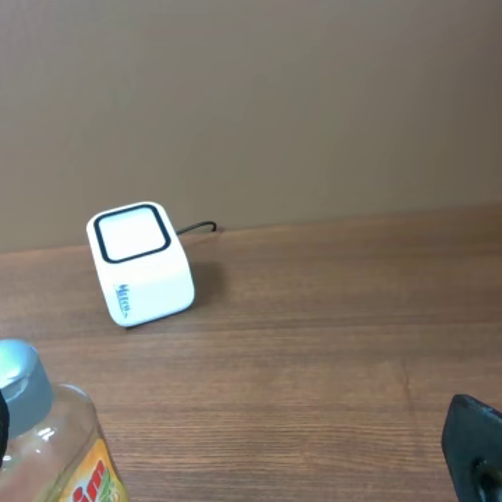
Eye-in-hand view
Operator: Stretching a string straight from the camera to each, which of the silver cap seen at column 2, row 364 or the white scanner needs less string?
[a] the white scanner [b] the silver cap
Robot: [b] the silver cap
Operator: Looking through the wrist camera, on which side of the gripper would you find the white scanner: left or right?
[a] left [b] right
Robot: [a] left
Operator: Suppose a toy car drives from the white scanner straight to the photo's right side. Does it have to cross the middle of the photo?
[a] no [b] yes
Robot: [b] yes
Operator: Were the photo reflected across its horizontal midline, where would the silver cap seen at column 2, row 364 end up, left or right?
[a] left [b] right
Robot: [a] left
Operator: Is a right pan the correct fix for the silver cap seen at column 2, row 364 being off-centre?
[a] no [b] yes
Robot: [a] no
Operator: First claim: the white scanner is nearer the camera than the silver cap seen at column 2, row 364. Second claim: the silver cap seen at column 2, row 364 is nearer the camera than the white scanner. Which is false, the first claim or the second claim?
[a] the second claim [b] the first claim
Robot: [b] the first claim
